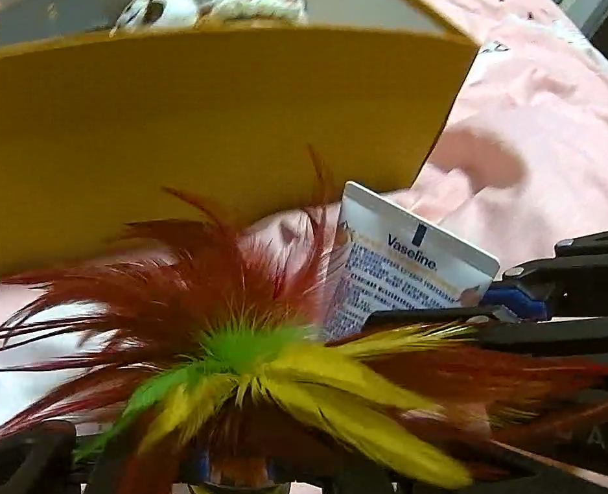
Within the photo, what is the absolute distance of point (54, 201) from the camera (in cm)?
16.7

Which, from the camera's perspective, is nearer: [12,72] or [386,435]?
[386,435]

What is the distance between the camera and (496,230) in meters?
0.226

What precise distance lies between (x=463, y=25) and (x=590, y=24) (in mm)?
1744

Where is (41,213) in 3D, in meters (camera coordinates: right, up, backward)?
(-0.101, 0.014, -0.168)

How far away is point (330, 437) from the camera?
81 mm

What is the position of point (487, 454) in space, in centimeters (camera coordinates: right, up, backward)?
(3.4, -3.6, -7.7)

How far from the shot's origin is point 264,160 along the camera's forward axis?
20.6cm

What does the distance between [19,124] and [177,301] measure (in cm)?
9.0

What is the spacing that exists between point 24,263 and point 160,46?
0.363ft

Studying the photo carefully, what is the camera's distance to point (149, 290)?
106mm

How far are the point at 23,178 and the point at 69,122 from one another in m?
0.029

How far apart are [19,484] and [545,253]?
0.228 metres

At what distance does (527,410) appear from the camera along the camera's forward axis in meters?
0.092

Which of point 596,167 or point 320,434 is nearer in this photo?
point 320,434

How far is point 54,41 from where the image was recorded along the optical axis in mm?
126

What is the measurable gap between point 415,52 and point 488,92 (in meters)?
0.253

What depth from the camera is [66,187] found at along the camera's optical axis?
6.52 inches

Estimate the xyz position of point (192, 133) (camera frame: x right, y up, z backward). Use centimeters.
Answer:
(-4.1, 4.3, -17.6)

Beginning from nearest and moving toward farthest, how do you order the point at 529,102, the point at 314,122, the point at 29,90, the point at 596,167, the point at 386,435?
the point at 386,435, the point at 29,90, the point at 314,122, the point at 596,167, the point at 529,102

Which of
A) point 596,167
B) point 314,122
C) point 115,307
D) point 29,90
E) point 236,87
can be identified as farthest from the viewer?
point 596,167

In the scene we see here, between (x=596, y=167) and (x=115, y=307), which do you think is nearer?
(x=115, y=307)

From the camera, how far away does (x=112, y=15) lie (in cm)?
31.0
